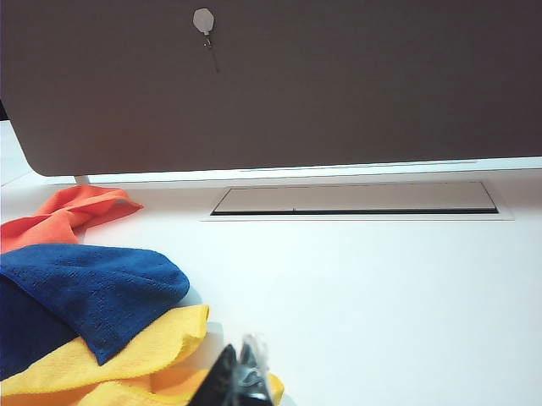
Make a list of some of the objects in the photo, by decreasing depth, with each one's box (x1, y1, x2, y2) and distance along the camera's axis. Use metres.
dark brown panel: [2, 0, 542, 175], 0.639 m
orange cloth: [0, 184, 142, 253], 0.535 m
blue cloth: [0, 244, 190, 379], 0.302 m
yellow cloth: [2, 305, 208, 406], 0.263 m

